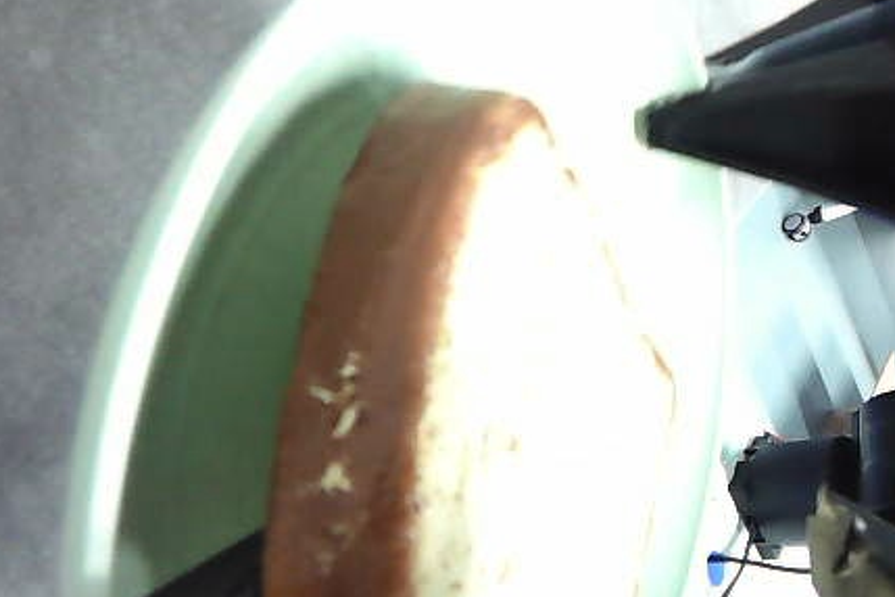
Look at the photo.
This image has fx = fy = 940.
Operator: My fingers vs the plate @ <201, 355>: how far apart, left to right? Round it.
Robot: 0.04 m to the left
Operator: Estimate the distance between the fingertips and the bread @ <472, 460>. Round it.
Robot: around 0.03 m
